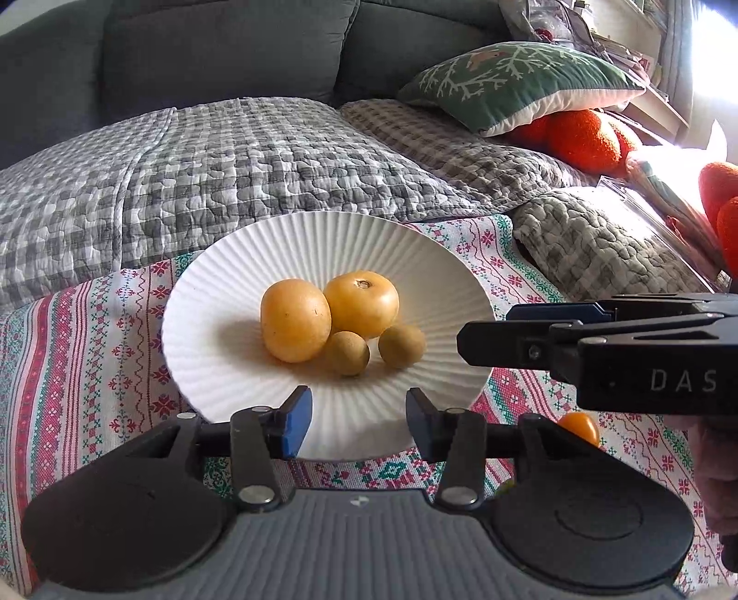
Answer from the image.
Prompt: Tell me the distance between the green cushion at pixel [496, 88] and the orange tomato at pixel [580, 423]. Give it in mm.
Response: 455 mm

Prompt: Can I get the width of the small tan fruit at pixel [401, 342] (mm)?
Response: 28 mm

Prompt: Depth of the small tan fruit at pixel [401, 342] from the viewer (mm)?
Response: 193 mm

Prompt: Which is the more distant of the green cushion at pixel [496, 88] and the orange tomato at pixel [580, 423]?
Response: the green cushion

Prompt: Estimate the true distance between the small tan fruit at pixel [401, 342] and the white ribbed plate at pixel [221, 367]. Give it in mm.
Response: 104 mm

